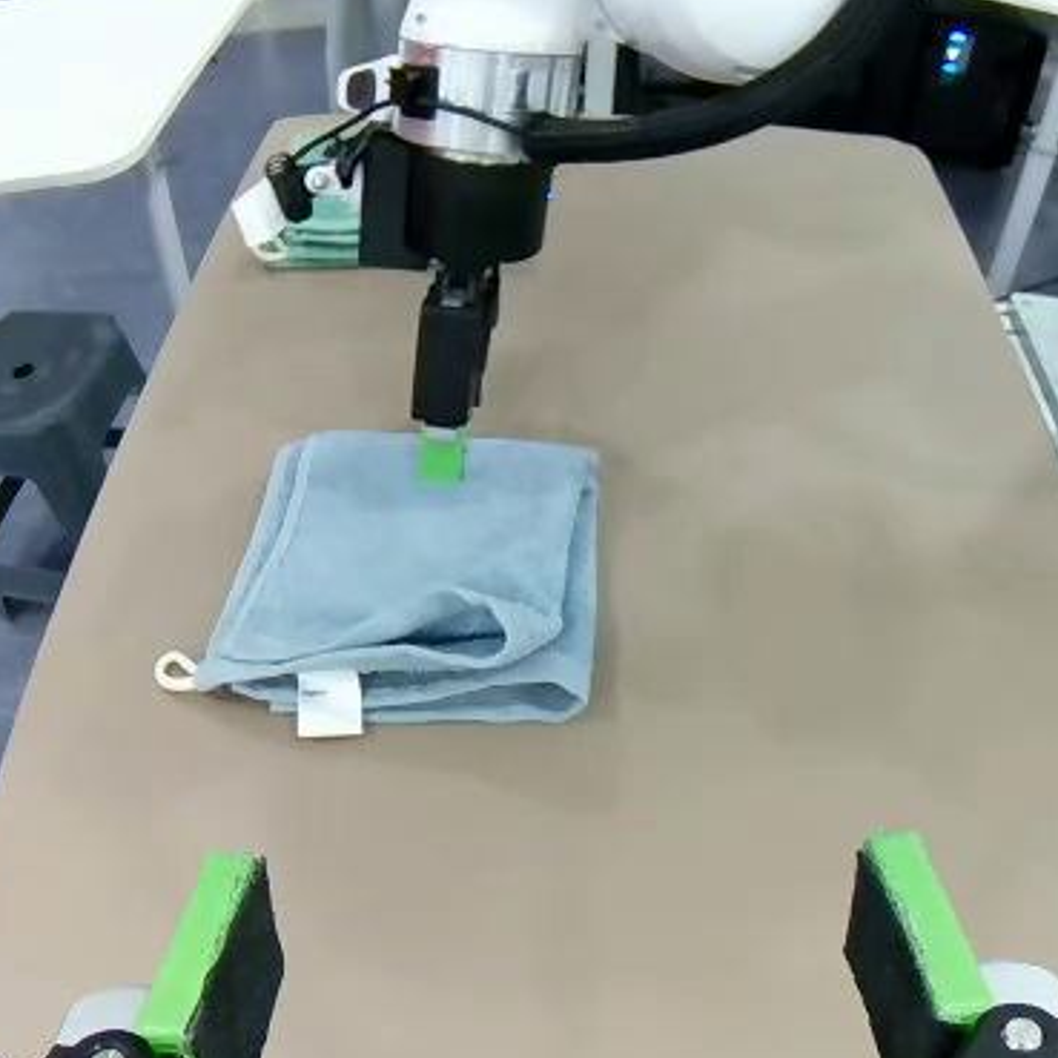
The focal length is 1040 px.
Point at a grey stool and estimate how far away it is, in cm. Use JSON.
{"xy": [53, 397], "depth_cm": 129.6}
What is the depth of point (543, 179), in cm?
46.8
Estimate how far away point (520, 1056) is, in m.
0.40
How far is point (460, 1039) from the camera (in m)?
0.40
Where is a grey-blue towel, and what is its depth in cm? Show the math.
Position in the image: (417, 583)
Endpoints: (239, 570), (597, 590)
Size in pixels = sqrt((597 - 239)**2 + (590 - 570)**2) = 359 px
Real size ~ 19.4 cm
Distance = focal length * real size / size in pixels = 1040 * 19.4 / 359 = 56.2 cm
